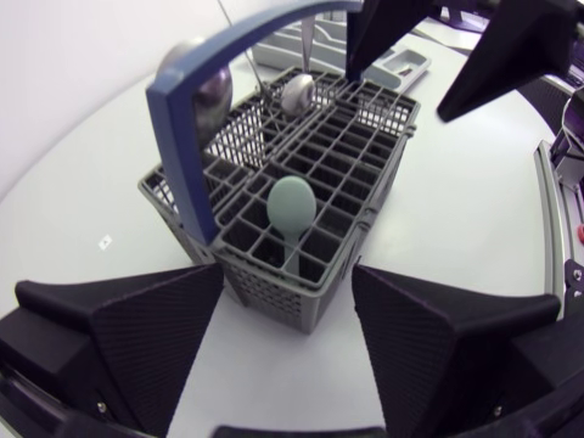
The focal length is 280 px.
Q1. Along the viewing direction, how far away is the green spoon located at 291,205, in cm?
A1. roughly 13.2 centimetres

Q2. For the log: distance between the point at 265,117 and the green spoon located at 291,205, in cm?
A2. roughly 11.4 centimetres

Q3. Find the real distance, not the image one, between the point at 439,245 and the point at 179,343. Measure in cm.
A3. roughly 28.2 centimetres

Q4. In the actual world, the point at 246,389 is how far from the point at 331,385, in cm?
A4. roughly 7.1 centimetres

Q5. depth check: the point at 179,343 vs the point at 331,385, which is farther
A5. the point at 331,385

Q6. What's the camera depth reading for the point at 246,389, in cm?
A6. roughly 20.0 centimetres

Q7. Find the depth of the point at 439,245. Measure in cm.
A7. roughly 27.4 centimetres

